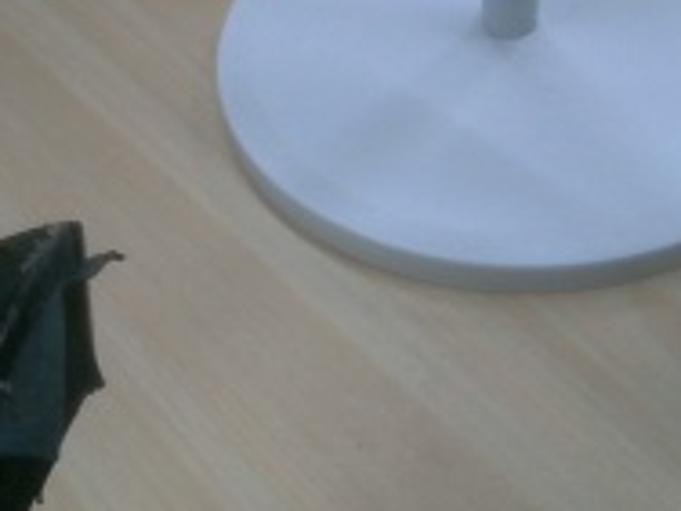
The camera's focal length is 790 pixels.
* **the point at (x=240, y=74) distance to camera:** 10.7 inches.
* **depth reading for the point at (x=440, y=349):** 8.4 inches.
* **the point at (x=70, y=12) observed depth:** 12.8 inches.
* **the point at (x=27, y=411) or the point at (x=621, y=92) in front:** The point at (x=27, y=411).
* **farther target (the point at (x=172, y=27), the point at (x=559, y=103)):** The point at (x=172, y=27).
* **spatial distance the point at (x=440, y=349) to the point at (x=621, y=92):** 4.1 inches.
